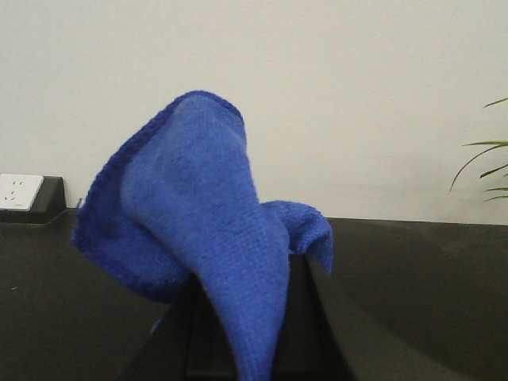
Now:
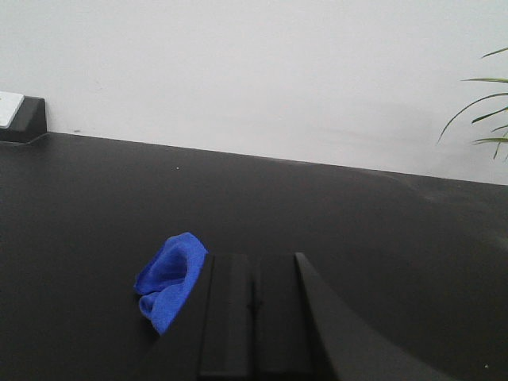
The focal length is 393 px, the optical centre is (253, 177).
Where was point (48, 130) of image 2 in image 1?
[68, 207]
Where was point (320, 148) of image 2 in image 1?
[332, 202]
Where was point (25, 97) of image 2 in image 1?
[45, 177]
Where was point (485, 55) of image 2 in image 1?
[487, 105]
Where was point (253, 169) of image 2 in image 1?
hidden
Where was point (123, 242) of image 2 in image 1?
[142, 330]
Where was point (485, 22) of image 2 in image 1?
[482, 72]
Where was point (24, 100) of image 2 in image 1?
[43, 181]
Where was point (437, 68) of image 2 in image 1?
[440, 118]
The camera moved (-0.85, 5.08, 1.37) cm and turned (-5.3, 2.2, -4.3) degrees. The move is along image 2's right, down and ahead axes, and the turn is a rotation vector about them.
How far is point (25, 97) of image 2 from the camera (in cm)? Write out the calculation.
Same point in image 1: (45, 177)
Lens distortion: small
Corrected for the turn = (45, 177) rotated by (5.3, -2.2, 4.3) degrees = (26, 124)
Shift in y = 124 − 97 = 27 px
Pixels from centre = 124 − 177 = -53 px
Depth = (focal length × move down − pixels from centre × move ahead) / shift = (393 × 5.08 − (-53) × 1.37) / 27 = (1996.44 − (-72.61)) / 27 = 2069.05 / 27 = 76.6 cm
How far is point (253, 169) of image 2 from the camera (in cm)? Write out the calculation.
Same point in image 1: hidden, so can't triangulate
Estimated depth ≈ 77.9 cm
